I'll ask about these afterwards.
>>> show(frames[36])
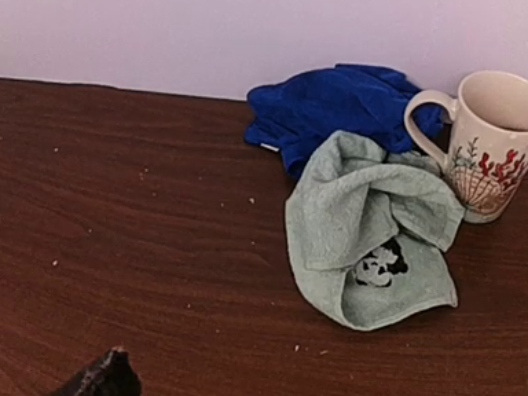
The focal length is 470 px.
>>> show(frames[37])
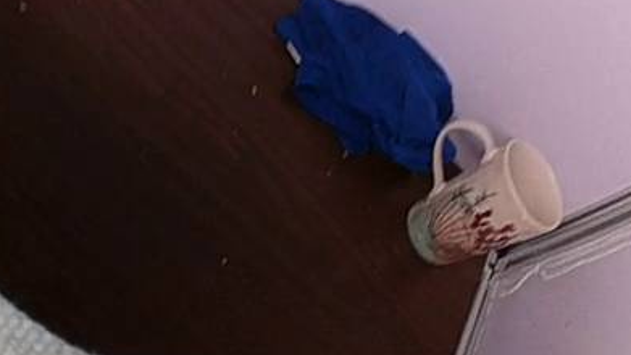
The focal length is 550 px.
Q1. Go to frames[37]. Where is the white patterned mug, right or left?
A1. right

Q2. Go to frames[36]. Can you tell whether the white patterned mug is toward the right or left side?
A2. right

